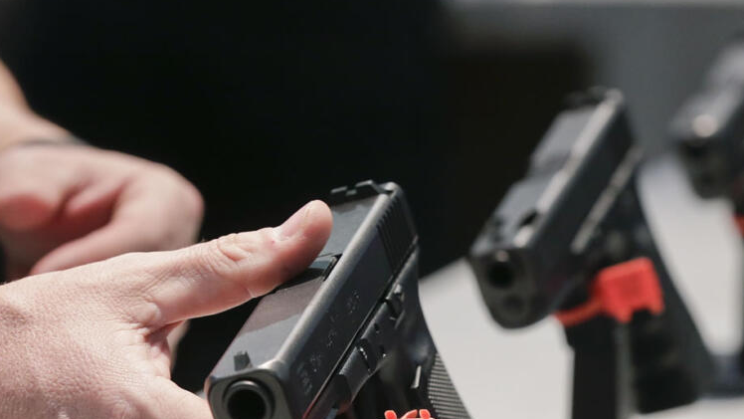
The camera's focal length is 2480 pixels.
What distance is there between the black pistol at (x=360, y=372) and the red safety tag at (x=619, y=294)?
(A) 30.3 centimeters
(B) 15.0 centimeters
(A)
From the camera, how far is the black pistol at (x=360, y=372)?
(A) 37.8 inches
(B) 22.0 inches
(A)
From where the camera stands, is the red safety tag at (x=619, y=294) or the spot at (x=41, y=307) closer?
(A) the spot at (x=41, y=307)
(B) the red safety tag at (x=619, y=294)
(A)
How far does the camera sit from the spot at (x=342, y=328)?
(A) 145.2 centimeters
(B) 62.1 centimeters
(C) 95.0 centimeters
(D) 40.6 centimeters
(C)
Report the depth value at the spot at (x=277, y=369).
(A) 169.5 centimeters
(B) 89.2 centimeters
(B)
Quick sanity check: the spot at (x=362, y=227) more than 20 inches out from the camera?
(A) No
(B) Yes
(B)
